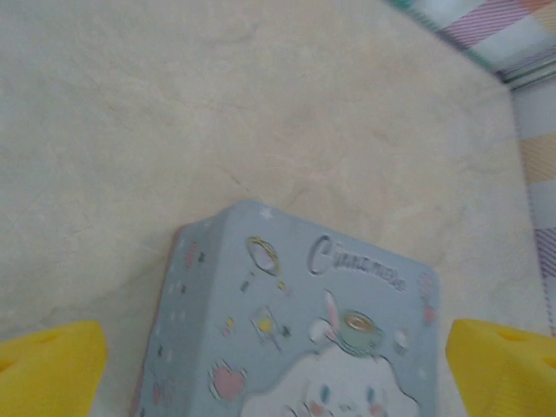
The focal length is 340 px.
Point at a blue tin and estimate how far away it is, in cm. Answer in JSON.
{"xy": [295, 331], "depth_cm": 16.3}
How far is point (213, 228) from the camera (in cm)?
16.2
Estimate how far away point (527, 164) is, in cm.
65.8
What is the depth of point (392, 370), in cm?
19.9
